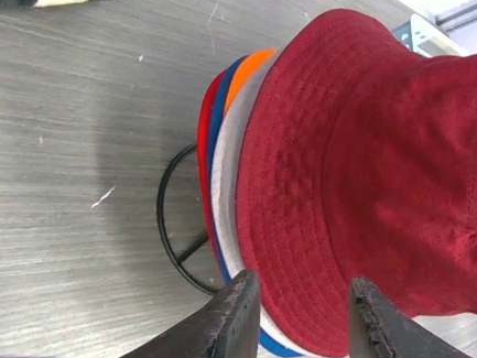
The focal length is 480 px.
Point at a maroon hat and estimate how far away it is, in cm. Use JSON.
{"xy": [407, 169], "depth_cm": 22.8}
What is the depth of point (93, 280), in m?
0.334
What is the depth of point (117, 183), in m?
0.358
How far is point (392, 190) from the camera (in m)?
0.231
